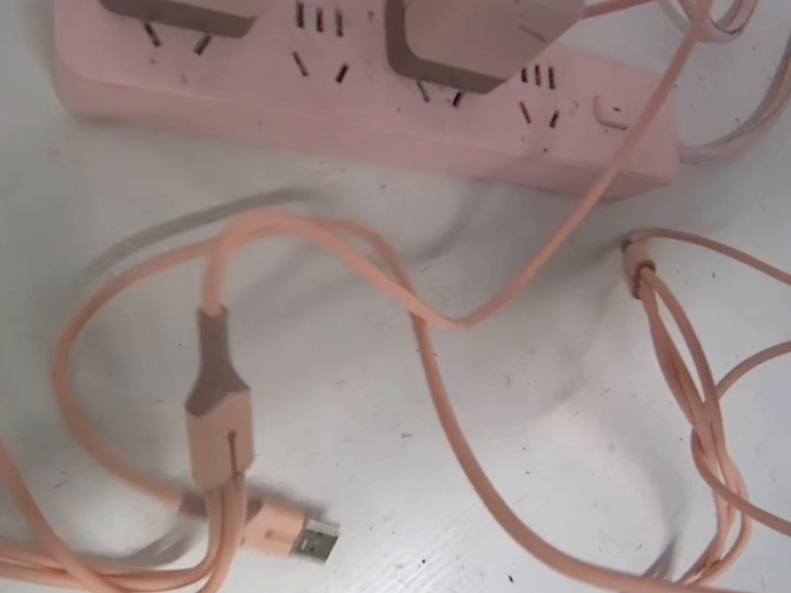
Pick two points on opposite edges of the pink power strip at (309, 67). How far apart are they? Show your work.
Real span: about 19.3 cm
Opposite edges: (55, 5), (619, 143)
Apparent span = sqrt((619 - 55)^2 + (143 - 5)^2) = 581 px
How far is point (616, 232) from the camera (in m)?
0.277
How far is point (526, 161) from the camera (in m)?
0.228
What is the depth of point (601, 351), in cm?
26.7
